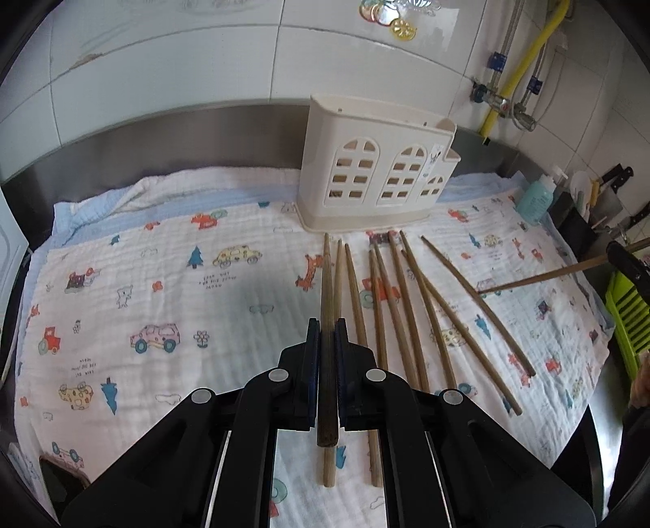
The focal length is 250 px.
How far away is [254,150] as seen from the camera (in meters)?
0.302

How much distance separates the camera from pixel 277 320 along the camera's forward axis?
20.6 centimetres

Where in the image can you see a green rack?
(625, 321)

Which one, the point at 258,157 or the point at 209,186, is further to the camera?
the point at 258,157

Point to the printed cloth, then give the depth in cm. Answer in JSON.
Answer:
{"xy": [163, 284], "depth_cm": 20.2}

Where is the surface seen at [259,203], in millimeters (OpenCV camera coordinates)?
(-85, -73, 297)

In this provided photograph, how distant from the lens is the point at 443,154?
24.3cm

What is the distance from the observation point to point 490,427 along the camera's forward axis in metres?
0.049

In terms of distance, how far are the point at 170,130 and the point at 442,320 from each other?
0.383 meters

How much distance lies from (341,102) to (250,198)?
0.160 metres

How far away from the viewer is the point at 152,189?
0.819ft

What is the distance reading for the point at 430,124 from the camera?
0.272m

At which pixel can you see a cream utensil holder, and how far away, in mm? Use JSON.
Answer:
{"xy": [373, 174], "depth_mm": 238}

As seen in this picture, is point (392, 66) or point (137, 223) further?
point (392, 66)

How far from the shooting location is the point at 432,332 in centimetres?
22.3

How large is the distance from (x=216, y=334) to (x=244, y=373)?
0.041 meters

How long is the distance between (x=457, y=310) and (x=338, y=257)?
144mm

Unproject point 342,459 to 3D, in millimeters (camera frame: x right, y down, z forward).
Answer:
(11, 144, 141)

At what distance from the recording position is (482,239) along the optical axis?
0.343 meters

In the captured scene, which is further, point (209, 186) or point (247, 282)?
point (209, 186)

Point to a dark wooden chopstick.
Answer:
(326, 275)

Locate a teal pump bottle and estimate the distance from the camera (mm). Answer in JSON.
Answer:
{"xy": [536, 198], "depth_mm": 405}
